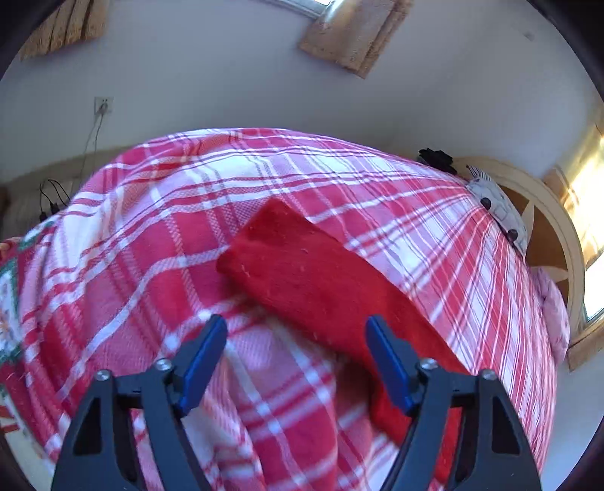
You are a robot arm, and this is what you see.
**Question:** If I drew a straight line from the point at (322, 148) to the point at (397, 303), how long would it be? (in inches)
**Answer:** ~10.3 in

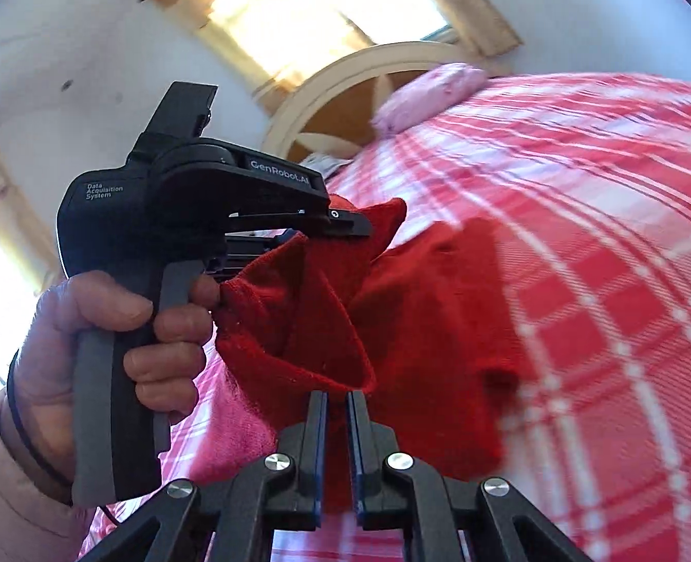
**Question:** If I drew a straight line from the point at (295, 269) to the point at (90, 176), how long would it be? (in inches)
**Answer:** ~4.6 in

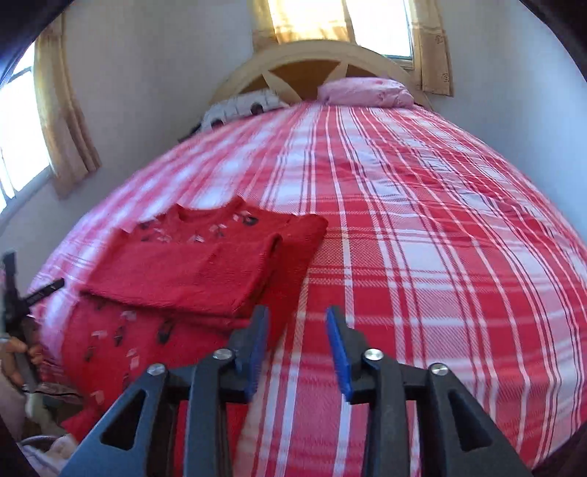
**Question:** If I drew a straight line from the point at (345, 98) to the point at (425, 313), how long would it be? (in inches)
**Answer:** ~50.4 in

